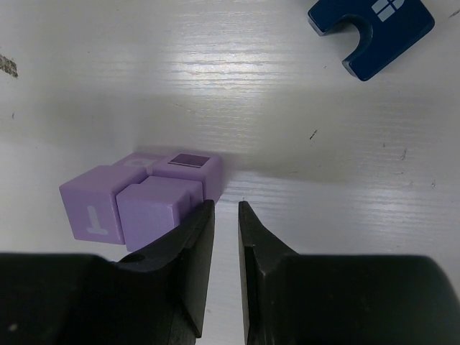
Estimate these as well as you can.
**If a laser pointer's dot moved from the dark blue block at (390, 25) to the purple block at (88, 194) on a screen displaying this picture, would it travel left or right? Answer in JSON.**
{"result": "left"}

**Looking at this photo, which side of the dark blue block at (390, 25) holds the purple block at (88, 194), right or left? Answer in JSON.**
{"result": "left"}

